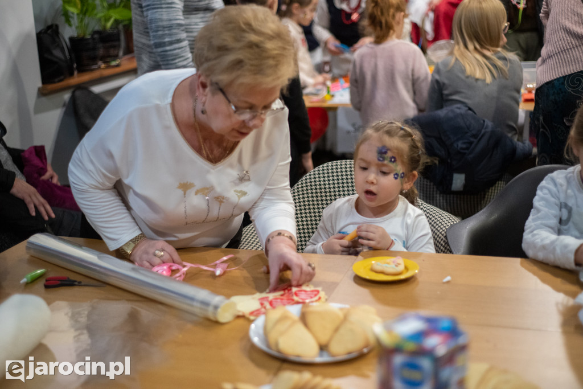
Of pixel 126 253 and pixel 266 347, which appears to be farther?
pixel 126 253

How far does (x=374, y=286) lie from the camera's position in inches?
51.3

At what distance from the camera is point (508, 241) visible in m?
1.90

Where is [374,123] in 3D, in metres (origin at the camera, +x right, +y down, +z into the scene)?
(0.30, -0.25, 1.96)

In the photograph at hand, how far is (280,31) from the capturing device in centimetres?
128

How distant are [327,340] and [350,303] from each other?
208mm

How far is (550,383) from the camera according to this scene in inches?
36.3

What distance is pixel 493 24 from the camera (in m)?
2.96

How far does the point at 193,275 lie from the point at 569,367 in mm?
875

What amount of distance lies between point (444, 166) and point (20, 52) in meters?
2.49

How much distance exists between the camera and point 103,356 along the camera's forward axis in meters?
1.06

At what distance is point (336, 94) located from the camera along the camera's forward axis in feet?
13.0

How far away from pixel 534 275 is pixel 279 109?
2.62 feet

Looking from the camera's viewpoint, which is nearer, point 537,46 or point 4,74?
point 4,74

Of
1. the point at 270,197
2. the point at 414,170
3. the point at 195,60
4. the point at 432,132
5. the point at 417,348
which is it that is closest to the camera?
the point at 417,348

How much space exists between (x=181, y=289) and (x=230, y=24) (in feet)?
1.98

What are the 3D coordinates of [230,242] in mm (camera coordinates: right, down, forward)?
(-201, 158, 1824)

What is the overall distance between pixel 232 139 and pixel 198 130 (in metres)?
0.14

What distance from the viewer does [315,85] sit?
419 centimetres

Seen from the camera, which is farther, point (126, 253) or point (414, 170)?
point (414, 170)

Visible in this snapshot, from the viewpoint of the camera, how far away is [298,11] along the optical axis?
4.13m

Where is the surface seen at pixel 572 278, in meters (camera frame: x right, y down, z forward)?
(0.67, 0.20, 1.32)

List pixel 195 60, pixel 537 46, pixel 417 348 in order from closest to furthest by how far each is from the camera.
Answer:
pixel 417 348 → pixel 195 60 → pixel 537 46
